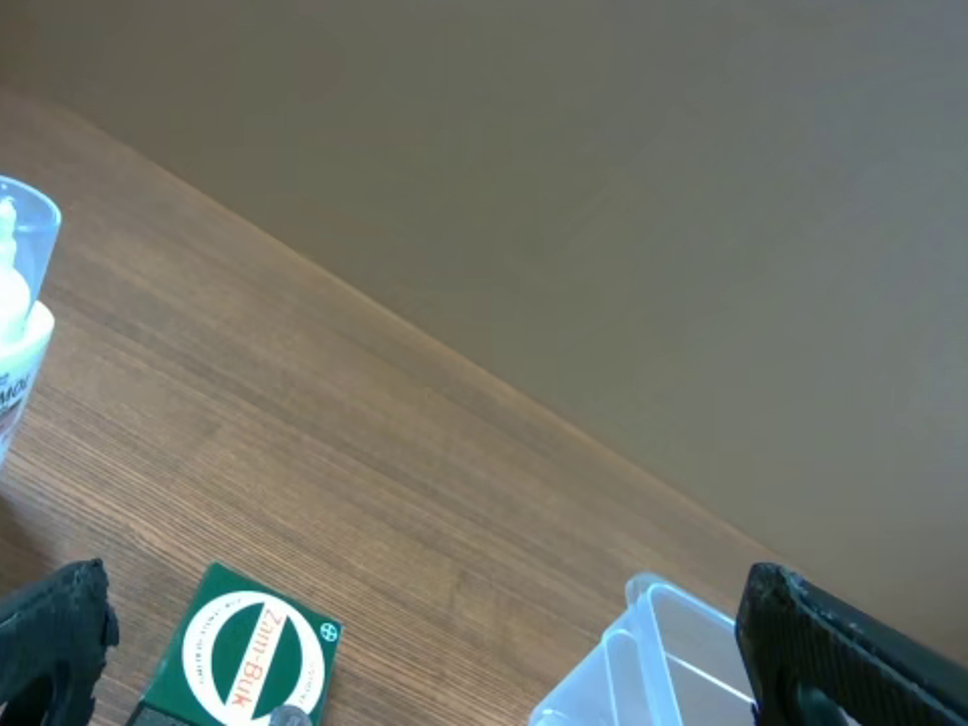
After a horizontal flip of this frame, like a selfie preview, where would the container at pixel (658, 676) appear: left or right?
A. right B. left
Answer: B.
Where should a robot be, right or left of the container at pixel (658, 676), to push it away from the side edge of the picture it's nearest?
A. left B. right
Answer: B.
